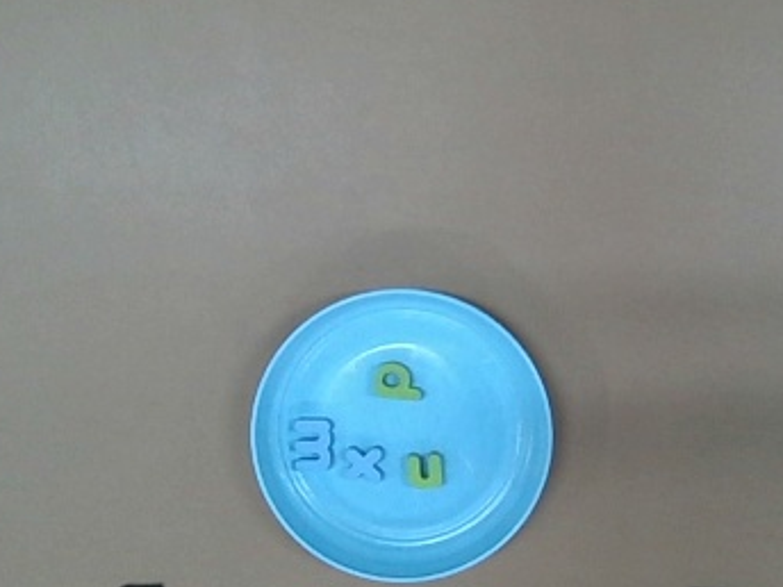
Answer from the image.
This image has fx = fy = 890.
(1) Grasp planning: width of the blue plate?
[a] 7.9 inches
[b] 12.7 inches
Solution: a
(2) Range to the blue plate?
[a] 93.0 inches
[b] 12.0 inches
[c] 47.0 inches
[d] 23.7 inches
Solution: d
